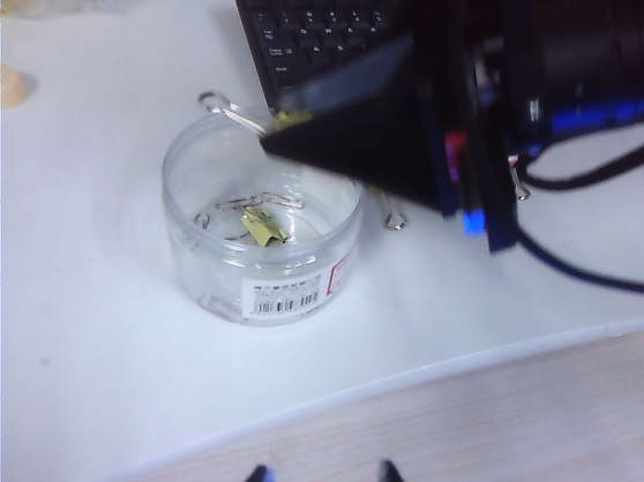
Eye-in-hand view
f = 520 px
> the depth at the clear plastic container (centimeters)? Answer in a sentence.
It's roughly 30.6 cm from the lens.
